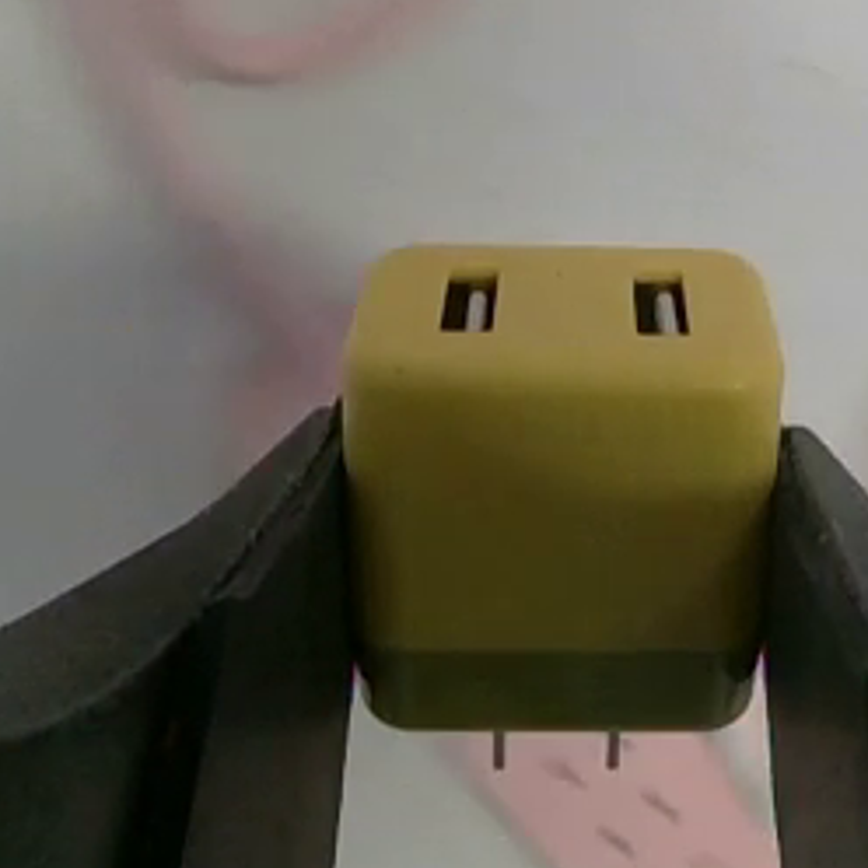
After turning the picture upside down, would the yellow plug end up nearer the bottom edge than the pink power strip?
yes
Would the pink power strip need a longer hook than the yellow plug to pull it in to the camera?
yes
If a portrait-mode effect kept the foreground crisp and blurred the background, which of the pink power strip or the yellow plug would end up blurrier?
the pink power strip
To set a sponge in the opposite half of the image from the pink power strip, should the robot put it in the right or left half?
left
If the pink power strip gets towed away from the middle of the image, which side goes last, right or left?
left
